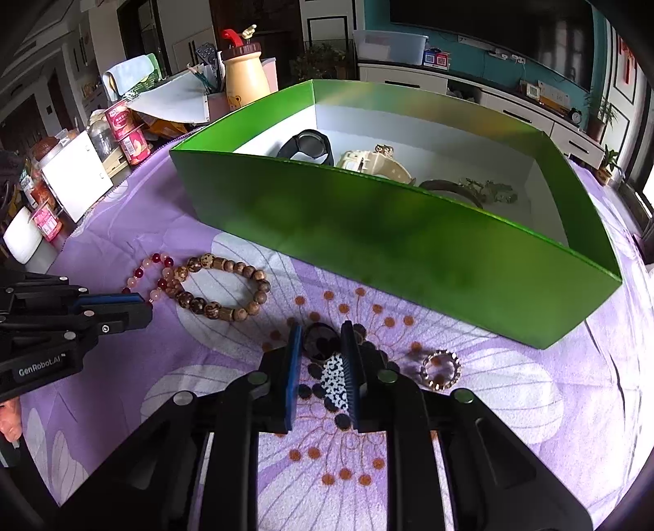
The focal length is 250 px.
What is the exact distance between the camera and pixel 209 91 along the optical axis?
12.82 inches

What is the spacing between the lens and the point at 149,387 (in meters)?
0.11

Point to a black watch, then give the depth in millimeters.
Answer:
[309, 145], 233 millimeters

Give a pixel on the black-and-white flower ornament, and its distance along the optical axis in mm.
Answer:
(335,378), 117 mm

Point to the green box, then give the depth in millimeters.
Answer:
(409, 233), 102 millimeters

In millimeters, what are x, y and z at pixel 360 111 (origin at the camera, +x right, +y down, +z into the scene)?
(44, -182, 254)

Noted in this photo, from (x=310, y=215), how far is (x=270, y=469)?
0.13 meters

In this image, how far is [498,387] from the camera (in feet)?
0.33

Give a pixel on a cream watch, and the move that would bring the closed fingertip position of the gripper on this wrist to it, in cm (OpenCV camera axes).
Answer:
[374, 166], offset (4.1, -11.9, 6.5)

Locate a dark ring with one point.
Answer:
[321,341]

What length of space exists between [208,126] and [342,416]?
0.704ft

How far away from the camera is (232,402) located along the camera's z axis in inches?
2.56

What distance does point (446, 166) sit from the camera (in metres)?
0.23

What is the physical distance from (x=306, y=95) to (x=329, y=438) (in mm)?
323

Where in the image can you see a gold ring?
(440, 370)

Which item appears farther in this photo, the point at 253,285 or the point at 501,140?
the point at 501,140

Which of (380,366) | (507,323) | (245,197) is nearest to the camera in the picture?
(380,366)

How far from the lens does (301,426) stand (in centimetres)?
10.2

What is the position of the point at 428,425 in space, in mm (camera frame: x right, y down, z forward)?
(29, 44, 55)

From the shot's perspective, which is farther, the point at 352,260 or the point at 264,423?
the point at 352,260

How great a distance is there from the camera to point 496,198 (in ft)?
0.62

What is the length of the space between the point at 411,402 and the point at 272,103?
263 mm

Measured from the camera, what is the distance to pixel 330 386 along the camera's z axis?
0.375ft
